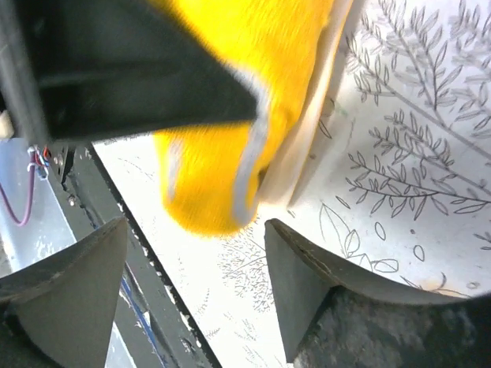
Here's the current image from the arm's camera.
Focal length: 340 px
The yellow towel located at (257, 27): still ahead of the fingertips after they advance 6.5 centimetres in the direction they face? no
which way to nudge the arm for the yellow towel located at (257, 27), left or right right
